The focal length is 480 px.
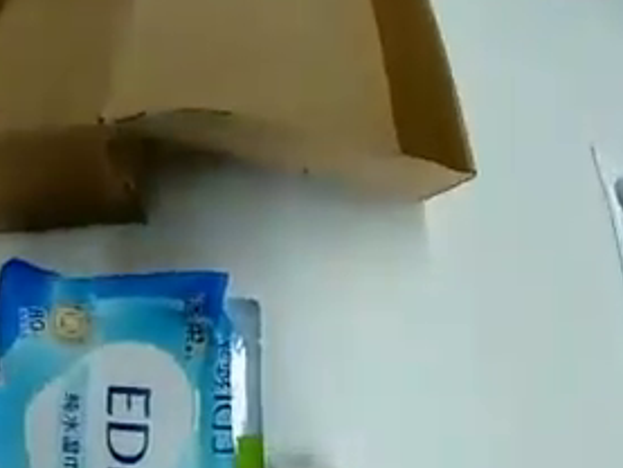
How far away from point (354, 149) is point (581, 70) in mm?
277

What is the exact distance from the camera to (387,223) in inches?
9.85

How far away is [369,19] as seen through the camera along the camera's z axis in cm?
28.6

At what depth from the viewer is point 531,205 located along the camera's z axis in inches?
10.54

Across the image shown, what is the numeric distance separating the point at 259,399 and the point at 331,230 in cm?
9.3

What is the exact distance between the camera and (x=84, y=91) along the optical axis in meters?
0.264

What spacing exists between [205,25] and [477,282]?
0.619ft

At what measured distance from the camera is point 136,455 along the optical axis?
6.28 inches

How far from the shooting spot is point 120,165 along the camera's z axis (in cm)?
18.4

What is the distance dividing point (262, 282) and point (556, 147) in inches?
8.54

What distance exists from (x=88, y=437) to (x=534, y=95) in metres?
0.340

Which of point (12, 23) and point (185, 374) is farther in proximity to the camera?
point (12, 23)

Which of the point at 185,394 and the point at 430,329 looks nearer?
the point at 185,394

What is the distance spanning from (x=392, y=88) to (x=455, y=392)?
172 mm

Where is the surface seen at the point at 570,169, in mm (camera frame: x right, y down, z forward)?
(172, -49, 284)

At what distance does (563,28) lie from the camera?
34.9 centimetres

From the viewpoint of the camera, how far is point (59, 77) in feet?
0.877

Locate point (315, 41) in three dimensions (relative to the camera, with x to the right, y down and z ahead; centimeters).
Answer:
(0.2, -10.7, 24.7)

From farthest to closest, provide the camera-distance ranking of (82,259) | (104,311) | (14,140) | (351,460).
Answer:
1. (82,259)
2. (351,460)
3. (104,311)
4. (14,140)

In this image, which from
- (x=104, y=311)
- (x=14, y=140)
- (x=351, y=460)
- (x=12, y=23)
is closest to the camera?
(x=14, y=140)

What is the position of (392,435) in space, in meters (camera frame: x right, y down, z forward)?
(0.039, 0.095, 0.208)

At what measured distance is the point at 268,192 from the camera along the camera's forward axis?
0.820 feet

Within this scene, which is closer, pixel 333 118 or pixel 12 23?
pixel 333 118
